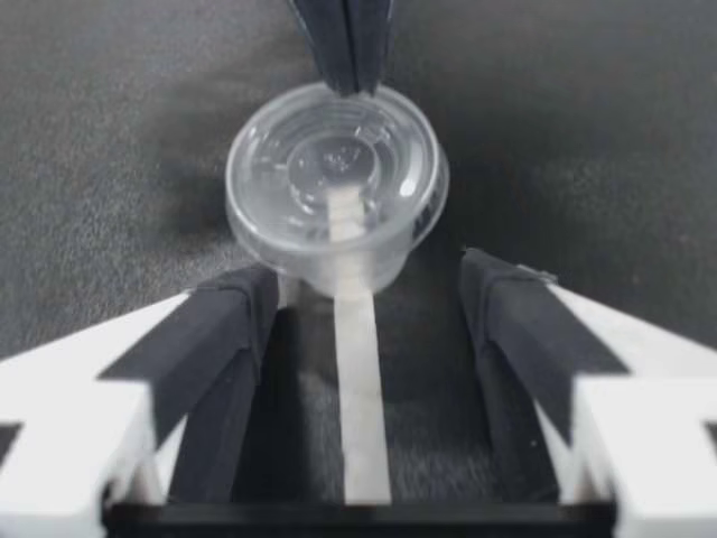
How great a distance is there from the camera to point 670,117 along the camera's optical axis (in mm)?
171

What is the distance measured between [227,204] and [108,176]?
0.111 ft

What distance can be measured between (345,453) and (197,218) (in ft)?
0.220

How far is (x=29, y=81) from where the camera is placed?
0.654 ft

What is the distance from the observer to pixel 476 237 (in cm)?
15.9

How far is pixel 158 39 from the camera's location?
7.95 inches

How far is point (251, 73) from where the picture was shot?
0.626 ft

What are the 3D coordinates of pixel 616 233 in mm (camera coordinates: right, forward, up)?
(57, 156, 10)

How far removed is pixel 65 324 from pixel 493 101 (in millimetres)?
115

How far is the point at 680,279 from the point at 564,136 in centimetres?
4.5

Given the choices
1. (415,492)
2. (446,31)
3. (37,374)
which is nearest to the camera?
(37,374)

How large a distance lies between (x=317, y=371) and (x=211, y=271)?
3.4 centimetres

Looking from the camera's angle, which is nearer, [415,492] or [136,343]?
[136,343]

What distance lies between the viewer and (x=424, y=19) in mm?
198

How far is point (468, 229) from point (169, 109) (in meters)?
0.086

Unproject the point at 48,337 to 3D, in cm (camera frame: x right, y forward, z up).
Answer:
(-6.7, 15.5, -1.3)

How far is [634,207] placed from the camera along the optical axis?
15.9 cm

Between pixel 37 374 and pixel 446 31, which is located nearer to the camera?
pixel 37 374

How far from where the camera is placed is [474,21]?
19.5cm

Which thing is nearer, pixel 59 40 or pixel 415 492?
pixel 415 492

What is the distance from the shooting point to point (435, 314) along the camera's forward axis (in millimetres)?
150

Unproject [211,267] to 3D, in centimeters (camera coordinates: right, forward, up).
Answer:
(-3.2, 15.9, 0.3)

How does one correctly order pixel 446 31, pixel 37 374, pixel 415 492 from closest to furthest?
1. pixel 37 374
2. pixel 415 492
3. pixel 446 31
